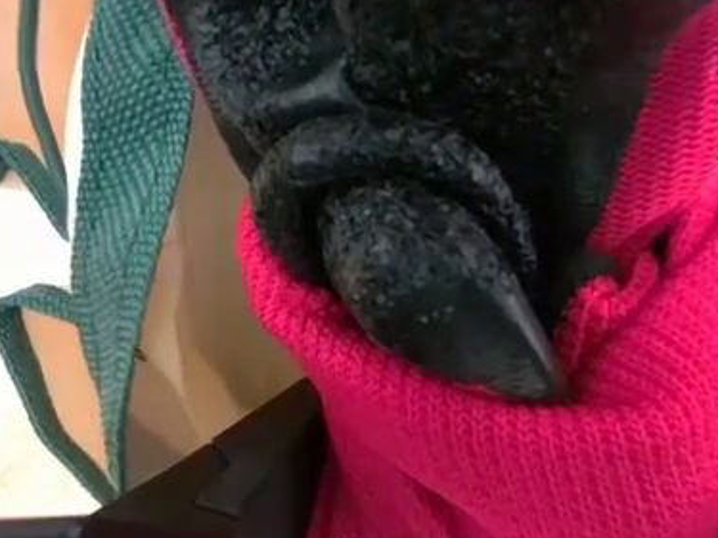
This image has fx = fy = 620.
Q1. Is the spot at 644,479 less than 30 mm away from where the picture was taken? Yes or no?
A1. No

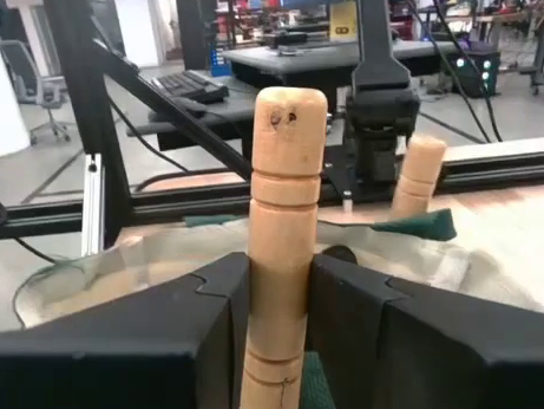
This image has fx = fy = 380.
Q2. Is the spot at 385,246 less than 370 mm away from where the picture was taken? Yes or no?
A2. Yes

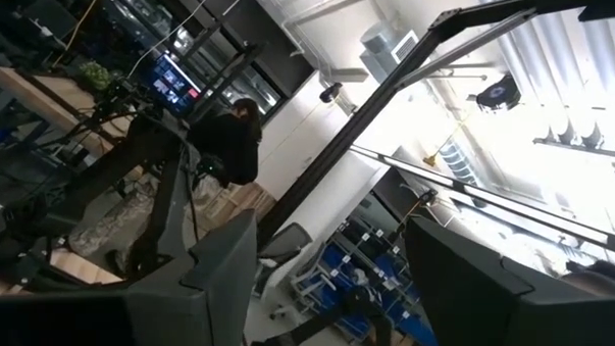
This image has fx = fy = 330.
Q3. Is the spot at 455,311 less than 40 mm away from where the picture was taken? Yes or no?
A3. No

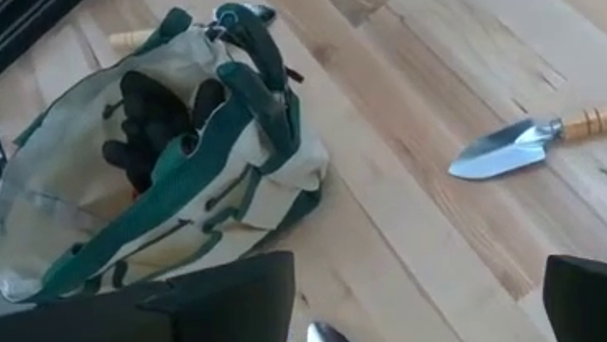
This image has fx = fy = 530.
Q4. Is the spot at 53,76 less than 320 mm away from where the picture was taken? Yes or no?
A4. No

